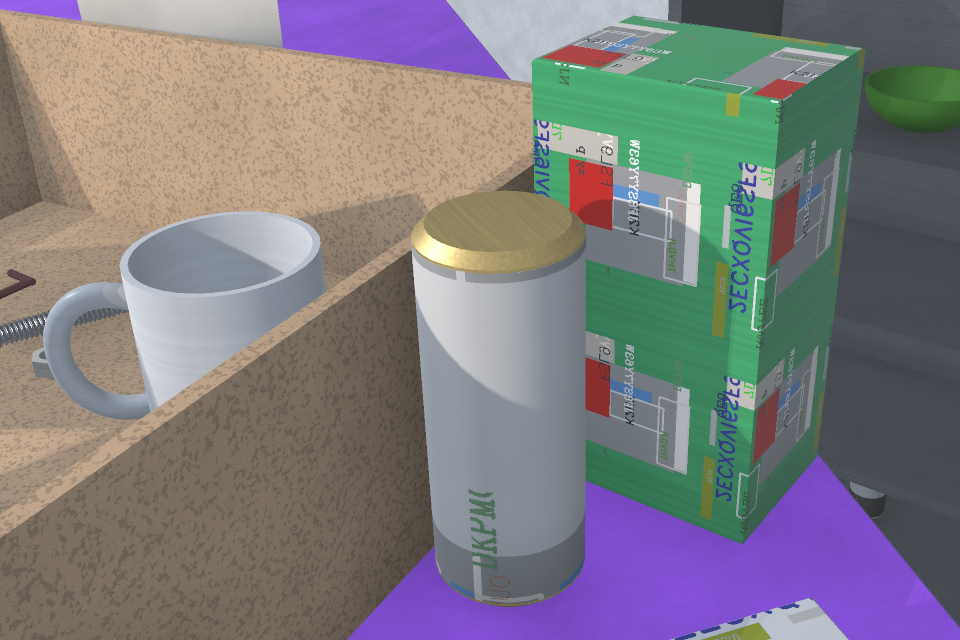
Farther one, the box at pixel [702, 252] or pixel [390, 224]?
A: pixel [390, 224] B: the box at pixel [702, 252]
A
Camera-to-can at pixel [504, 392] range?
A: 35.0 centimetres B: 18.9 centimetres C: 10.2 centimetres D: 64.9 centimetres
A
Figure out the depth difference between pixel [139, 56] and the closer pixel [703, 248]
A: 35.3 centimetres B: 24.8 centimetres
B
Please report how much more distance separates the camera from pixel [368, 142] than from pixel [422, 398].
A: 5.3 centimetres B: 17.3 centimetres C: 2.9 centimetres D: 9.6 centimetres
B
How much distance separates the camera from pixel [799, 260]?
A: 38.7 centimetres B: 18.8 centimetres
A
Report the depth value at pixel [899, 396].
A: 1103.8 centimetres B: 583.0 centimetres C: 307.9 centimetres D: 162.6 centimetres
D
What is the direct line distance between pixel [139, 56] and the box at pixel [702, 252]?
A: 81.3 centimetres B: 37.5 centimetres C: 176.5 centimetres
B
